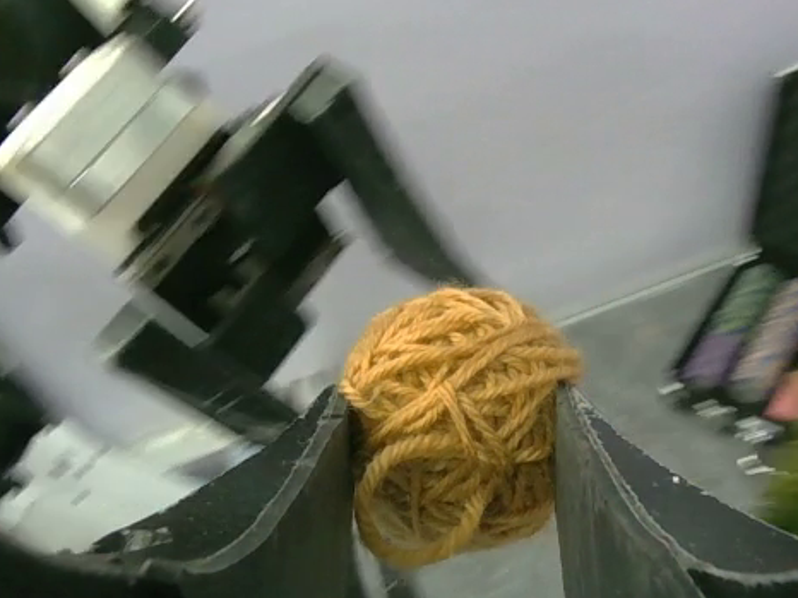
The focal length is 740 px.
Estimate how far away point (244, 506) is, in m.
0.085
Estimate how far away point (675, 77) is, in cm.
77.6
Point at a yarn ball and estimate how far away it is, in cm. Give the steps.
Position in the image: (459, 364)
Edge pixels: (449, 289), (481, 548)
Size in the image = sqrt((481 - 449)**2 + (548 - 289)**2) = 261 px
Actual size ~ 5.0 cm
Depth = focal length * actual size / size in the image = 740 * 5.0 / 261 = 14.2 cm
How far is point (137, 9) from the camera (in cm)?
20.0
